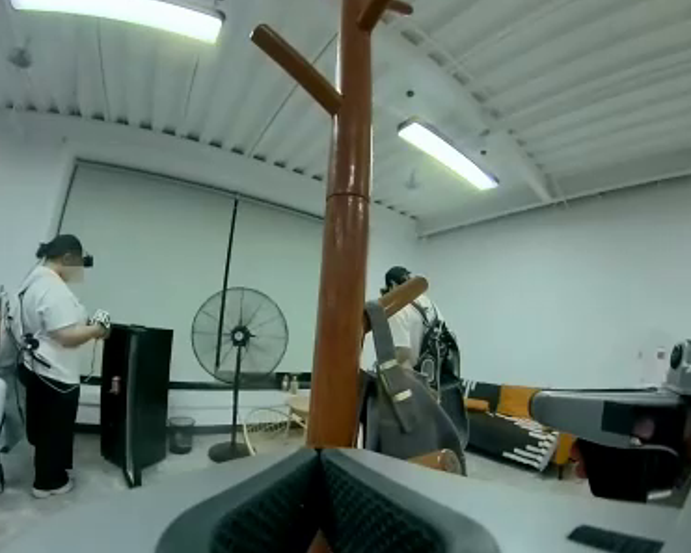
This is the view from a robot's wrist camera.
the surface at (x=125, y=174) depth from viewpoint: 2.6 m
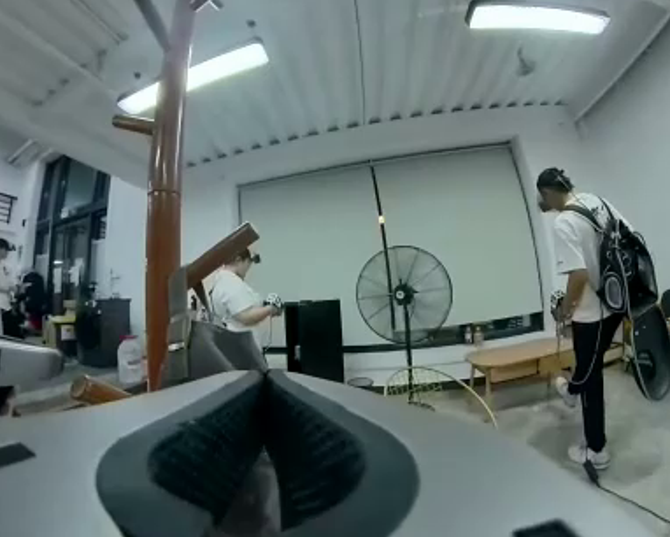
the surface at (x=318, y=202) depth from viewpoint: 3.5 m
